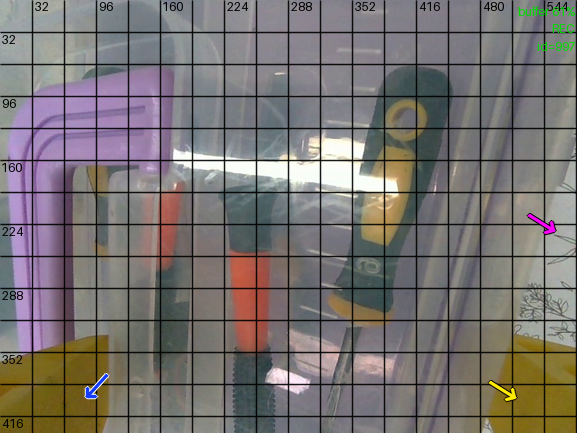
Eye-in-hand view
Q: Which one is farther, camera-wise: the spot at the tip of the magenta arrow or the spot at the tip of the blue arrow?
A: spot at the tip of the magenta arrow
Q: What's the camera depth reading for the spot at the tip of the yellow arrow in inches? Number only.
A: 3.1
